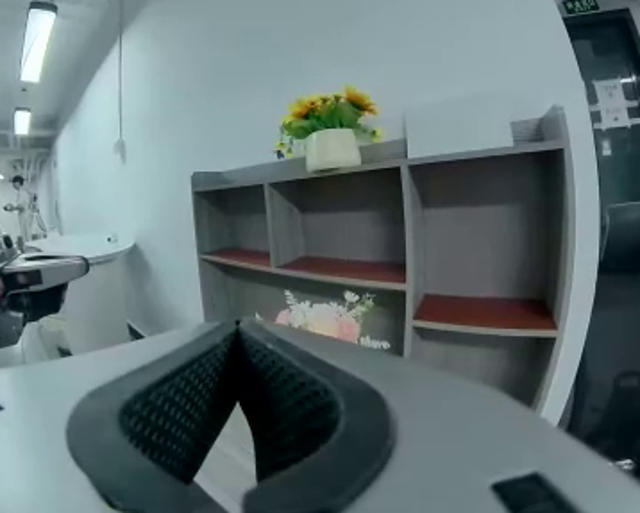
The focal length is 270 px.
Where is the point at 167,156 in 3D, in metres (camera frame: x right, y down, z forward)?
(-0.668, -0.432, 0.999)

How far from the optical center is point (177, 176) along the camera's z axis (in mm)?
982

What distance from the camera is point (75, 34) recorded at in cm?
120.9

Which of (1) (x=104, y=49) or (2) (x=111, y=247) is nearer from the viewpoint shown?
(2) (x=111, y=247)

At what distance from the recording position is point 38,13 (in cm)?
58.6

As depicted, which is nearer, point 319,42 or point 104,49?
point 319,42

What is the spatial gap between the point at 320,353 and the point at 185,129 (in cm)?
109.8

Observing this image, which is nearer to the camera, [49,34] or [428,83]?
[428,83]

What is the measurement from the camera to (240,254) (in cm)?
77.1

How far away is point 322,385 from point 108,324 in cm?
134.5

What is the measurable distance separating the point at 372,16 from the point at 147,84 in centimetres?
117.8

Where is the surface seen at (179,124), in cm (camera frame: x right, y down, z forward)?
(-56.3, -53.8, 90.7)

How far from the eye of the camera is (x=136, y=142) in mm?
1132

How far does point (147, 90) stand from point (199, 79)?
0.491 meters

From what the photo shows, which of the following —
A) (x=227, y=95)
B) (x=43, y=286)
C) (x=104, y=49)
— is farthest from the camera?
(x=104, y=49)

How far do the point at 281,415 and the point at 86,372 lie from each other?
66 millimetres

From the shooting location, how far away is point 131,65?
1.043 m

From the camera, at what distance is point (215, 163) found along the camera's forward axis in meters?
0.843

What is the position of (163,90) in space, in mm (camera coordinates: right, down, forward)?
(-686, -748, 921)

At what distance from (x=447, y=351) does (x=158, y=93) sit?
1.444 metres

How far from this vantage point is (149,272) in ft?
4.265

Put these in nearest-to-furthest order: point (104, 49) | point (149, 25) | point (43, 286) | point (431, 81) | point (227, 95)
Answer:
point (43, 286) → point (431, 81) → point (227, 95) → point (149, 25) → point (104, 49)

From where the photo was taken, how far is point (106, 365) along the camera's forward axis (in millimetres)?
65
